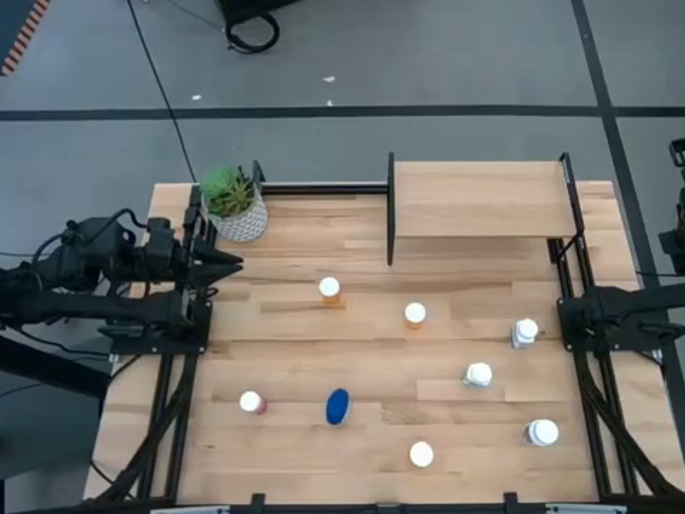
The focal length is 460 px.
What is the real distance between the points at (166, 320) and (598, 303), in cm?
86.2
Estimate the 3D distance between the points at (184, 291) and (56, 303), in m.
0.345
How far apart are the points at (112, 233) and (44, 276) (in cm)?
18.4
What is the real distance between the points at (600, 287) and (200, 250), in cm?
75.8
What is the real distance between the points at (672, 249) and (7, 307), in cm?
108.6
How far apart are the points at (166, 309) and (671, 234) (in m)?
0.755
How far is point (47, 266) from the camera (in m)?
0.710
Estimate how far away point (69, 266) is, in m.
0.676
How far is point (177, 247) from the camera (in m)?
0.694
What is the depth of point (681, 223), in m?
0.622
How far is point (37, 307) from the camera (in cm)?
82.6
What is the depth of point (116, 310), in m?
0.880
